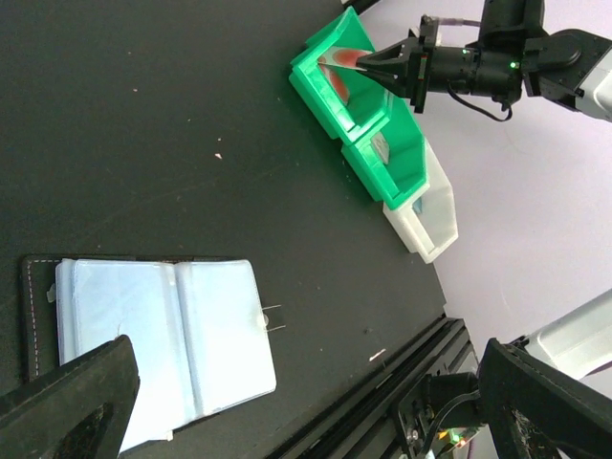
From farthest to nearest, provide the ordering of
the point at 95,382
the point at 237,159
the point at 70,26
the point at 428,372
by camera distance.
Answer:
the point at 428,372
the point at 237,159
the point at 70,26
the point at 95,382

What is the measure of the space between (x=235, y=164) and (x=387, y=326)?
276 mm

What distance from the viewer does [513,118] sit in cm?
69.0

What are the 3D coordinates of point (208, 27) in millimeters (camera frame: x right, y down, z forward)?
(-96, -201, 366)

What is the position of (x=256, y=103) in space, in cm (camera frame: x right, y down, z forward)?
(-5.2, -13.4, 39.1)

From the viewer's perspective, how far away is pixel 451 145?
747 mm

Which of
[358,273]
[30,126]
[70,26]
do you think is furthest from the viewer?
[358,273]

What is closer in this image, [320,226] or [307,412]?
[307,412]

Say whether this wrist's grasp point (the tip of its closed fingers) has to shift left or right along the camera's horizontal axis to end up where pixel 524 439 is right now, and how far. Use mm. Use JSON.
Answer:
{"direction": "right", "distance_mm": 46}

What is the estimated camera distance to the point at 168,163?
0.890 ft

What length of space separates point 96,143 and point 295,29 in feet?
1.328

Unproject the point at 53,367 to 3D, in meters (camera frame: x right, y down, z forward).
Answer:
(-0.119, 0.063, 0.173)

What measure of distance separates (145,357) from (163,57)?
0.765ft

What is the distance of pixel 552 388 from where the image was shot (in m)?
0.068

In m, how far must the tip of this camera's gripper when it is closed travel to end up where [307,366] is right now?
0.240

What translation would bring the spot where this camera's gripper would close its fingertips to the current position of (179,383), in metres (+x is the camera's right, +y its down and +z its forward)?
(-0.073, 0.053, 0.117)

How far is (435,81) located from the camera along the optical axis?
0.478 meters

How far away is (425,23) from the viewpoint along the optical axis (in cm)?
51.7

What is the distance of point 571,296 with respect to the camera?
2.126 ft

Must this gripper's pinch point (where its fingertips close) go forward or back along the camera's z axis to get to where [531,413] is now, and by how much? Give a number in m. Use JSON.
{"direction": "back", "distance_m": 0.021}

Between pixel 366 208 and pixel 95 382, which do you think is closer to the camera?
pixel 95 382

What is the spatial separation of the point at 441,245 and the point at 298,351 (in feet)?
1.167

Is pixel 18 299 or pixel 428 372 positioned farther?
pixel 428 372

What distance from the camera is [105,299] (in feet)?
0.635

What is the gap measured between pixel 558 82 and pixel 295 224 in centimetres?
33.1

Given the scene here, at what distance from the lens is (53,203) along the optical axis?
19.9 cm

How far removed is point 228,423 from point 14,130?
0.209 m
